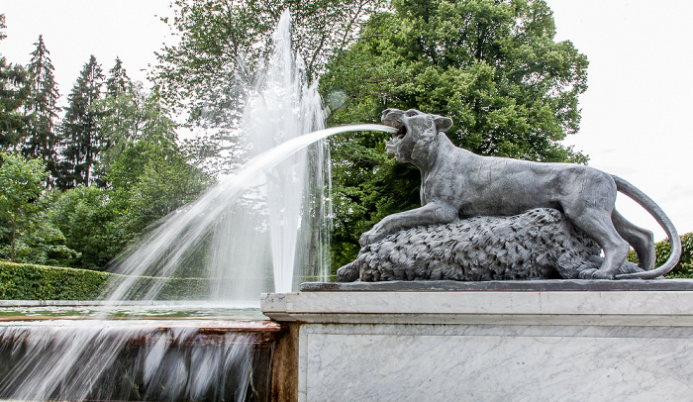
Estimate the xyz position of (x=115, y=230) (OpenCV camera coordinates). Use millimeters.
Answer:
(-11301, 1428, 22141)

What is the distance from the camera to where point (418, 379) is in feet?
8.18

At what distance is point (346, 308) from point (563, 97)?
1872 cm

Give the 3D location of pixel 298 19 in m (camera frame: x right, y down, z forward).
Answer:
(-2.03, -7.69, 19.17)

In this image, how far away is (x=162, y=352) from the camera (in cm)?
293

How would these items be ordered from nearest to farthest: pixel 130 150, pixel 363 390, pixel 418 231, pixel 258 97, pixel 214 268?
pixel 363 390 < pixel 418 231 < pixel 258 97 < pixel 214 268 < pixel 130 150

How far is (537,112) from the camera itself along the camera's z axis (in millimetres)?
16500

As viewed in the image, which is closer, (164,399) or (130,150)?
(164,399)

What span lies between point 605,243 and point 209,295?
1702 centimetres

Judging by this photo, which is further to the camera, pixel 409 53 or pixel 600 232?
pixel 409 53

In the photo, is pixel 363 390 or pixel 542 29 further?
pixel 542 29

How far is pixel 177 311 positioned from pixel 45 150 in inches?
1436

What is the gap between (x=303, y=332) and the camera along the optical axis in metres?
2.67

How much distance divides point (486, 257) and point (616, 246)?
0.79m

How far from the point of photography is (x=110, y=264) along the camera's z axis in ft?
88.3

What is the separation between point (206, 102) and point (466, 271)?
1768cm

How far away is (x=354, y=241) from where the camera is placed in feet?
66.2

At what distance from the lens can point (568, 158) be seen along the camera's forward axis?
57.3 ft

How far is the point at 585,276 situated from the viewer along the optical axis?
8.82 ft

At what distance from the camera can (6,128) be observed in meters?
31.5

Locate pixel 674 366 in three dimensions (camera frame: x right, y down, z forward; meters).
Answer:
(1.69, 0.85, 2.33)

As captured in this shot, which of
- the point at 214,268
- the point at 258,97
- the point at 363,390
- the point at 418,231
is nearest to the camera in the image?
the point at 363,390

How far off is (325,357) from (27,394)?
6.90 ft
